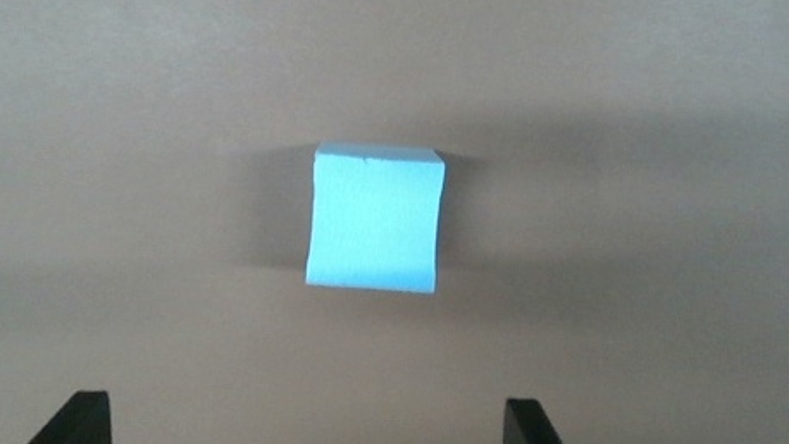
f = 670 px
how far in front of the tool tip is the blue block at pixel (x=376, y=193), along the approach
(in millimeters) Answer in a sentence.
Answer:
The approach depth from the fingertips to the blue block at pixel (x=376, y=193) is about 142 mm.
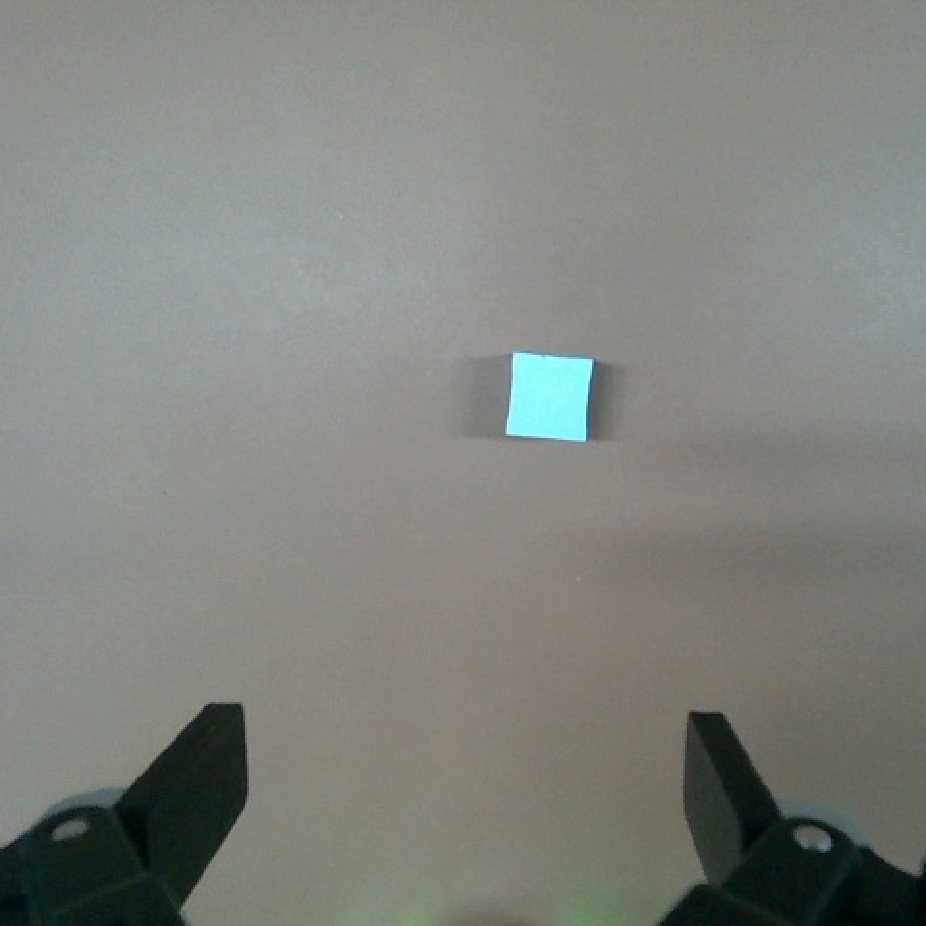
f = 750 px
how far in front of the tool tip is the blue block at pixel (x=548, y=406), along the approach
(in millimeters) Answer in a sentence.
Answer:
The approach depth from the fingertips to the blue block at pixel (x=548, y=406) is about 396 mm.
